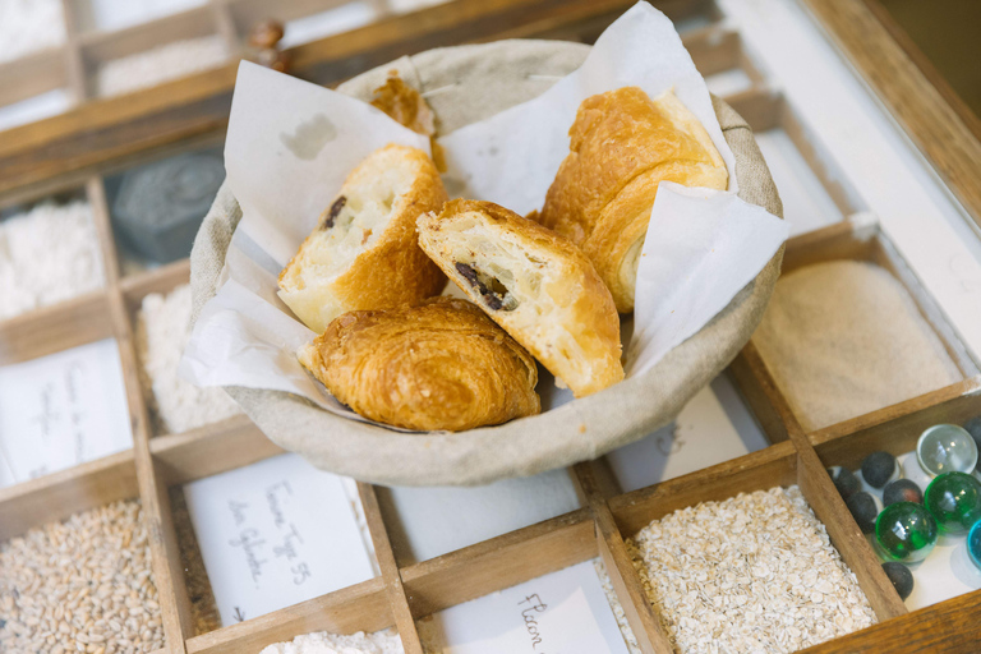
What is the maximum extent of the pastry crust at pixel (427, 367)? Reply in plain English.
The true length of the pastry crust at pixel (427, 367), not its pixel size, is 3.5 inches.
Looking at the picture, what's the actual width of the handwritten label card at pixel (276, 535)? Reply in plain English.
To grasp the handwritten label card at pixel (276, 535), the gripper must open about 2.8 inches.
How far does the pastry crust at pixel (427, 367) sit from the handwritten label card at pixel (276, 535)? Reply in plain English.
Between the handwritten label card at pixel (276, 535) and the pastry crust at pixel (427, 367), the distance is 5.5 inches.
